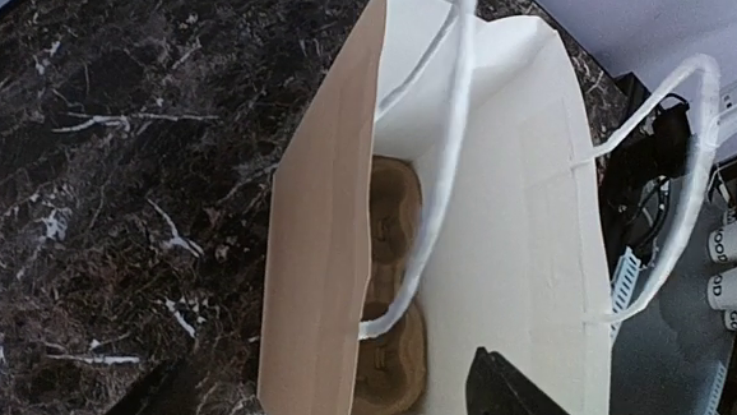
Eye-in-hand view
Laterally, the cardboard cup carrier at (515,276) lies away from the gripper tips by 10 cm to the right.
The distance between the lens and the cardboard cup carrier at (515,276) is 21 cm.
